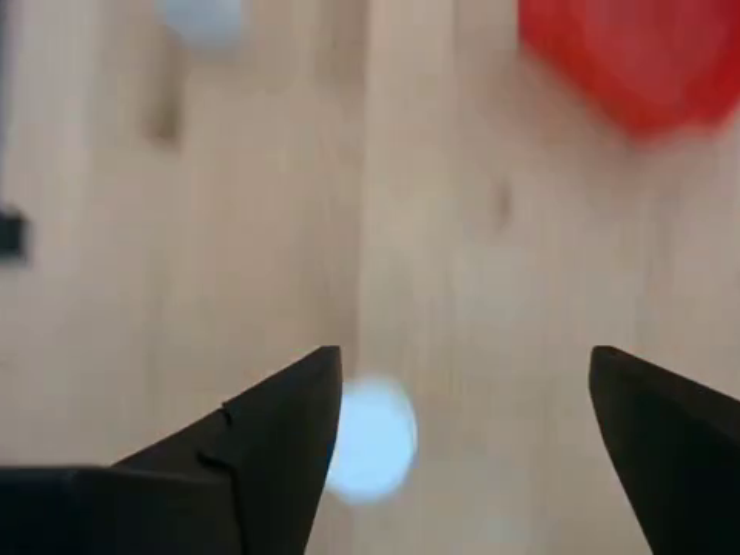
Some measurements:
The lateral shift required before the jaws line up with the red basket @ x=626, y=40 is 8.8 cm right.
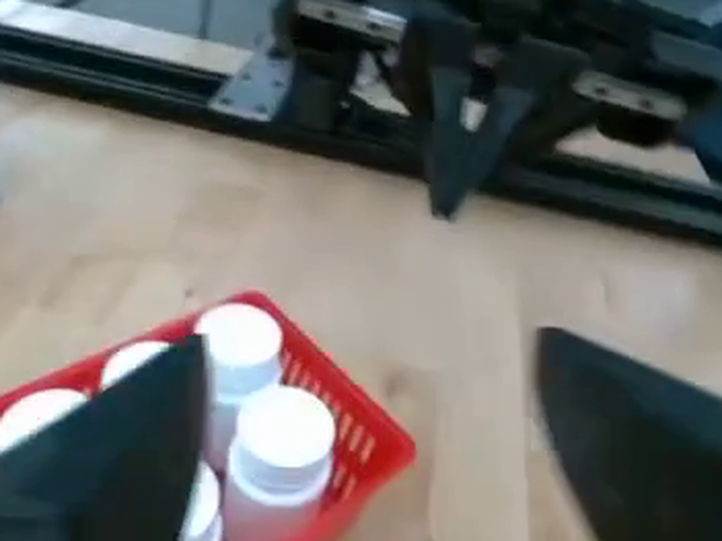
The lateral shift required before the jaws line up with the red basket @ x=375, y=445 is 1.8 cm right.
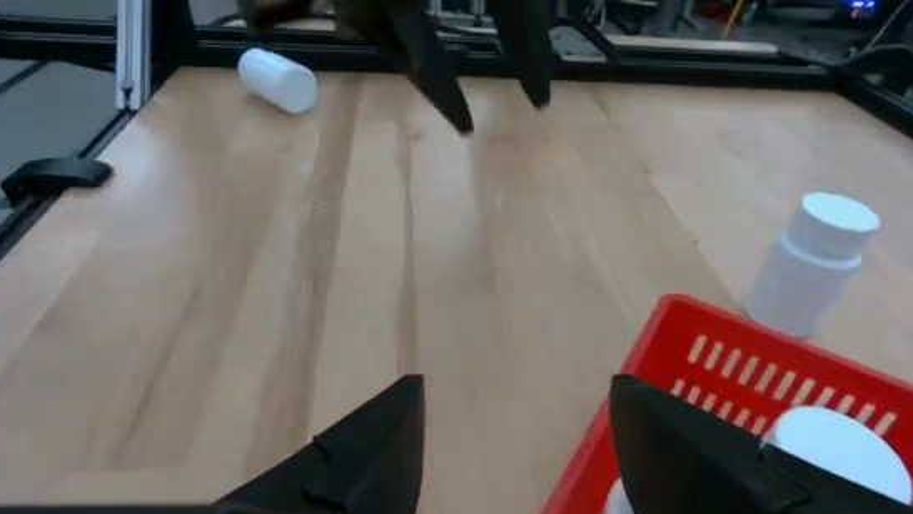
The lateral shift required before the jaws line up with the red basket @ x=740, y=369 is 10.5 cm right.
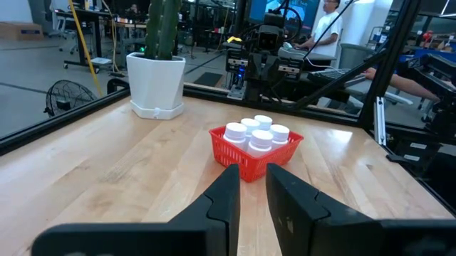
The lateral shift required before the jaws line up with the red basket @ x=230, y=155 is 1.0 cm left.
